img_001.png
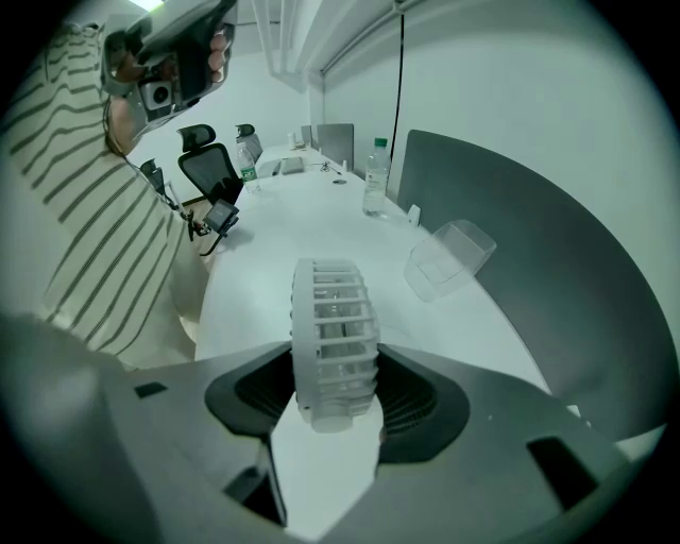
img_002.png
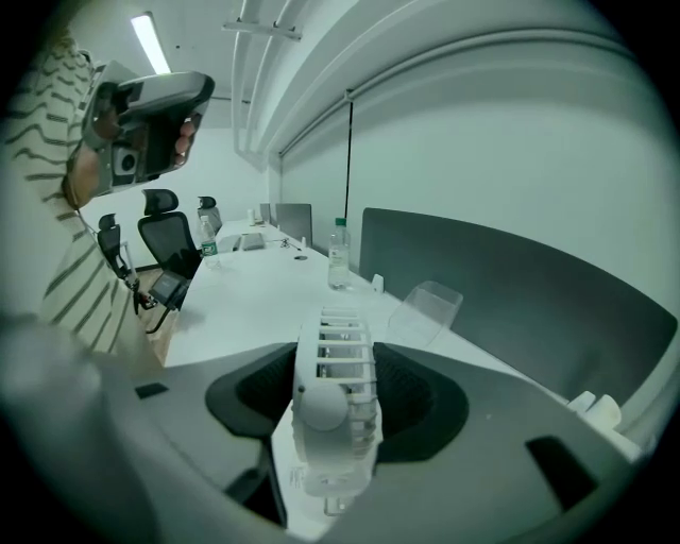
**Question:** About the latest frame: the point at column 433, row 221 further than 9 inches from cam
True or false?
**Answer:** true

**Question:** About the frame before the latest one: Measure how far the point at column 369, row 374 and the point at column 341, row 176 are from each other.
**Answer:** approximately 34.2 inches

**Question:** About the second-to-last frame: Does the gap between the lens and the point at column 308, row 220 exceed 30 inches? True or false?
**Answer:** false

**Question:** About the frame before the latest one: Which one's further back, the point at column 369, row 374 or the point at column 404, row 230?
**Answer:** the point at column 404, row 230

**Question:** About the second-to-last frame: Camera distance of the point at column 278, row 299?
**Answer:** approximately 11.2 inches

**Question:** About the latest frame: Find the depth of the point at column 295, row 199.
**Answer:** approximately 71.2 inches

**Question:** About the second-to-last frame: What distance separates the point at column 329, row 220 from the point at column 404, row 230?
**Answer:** approximately 8.6 inches

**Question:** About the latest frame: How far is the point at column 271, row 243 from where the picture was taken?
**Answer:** approximately 39.9 inches

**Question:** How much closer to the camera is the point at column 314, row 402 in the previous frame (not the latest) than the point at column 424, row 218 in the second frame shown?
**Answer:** 9.9 inches

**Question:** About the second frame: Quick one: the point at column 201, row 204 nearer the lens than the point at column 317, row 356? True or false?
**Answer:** false

